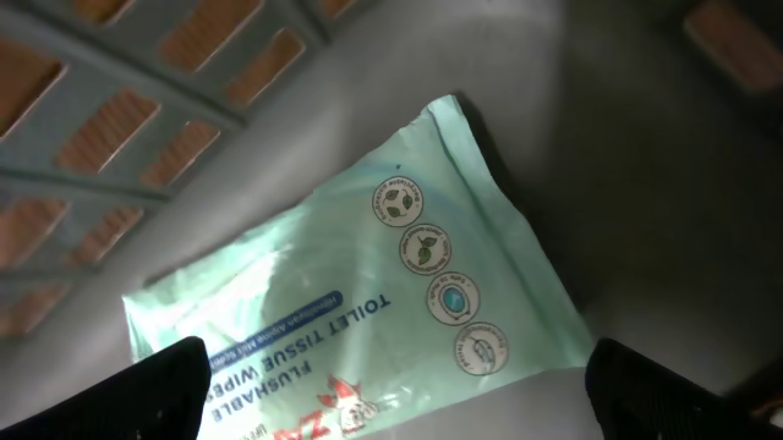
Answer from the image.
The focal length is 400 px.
Input: What's the remaining forward stroke to the pale green pouch at column 382, row 304? Reply in plain English.
Output: Depth-wise, along the approach, the pale green pouch at column 382, row 304 lies in front of the fingers by 0.017 m.
Input: Need the vertical delta between the gripper's pointing axis and the pale green pouch at column 382, row 304 in tool coordinates. Reply in plain English.
Output: In the wrist view, the vertical jog that puts the tool tip in line with the pale green pouch at column 382, row 304 is 0.003 m up.
